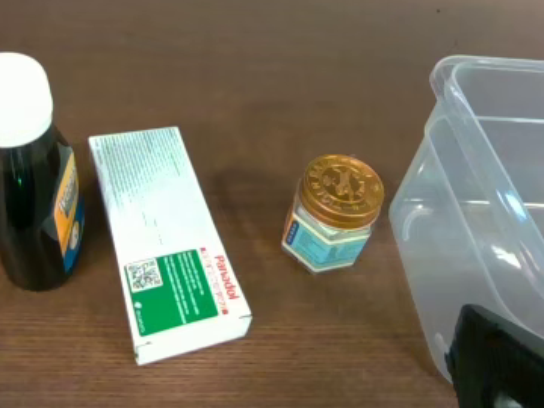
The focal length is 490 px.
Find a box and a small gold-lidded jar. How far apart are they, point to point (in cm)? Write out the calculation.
Box: at (189, 312), depth ≈ 20.7 cm
Small gold-lidded jar: at (340, 192), depth ≈ 23.0 cm
Difference in the image plane ≈ 8.5 cm
Depth difference = 23.0 − 20.7 = 2.3 cm
Straight-line distance = √(difference in the image plane² + depth difference²) = √(8.5² + 2.3²) = 8.8 cm
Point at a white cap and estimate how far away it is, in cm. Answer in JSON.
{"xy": [0, 83], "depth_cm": 17.1}
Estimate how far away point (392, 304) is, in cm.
24.8
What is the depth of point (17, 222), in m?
0.197
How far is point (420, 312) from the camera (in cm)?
24.3
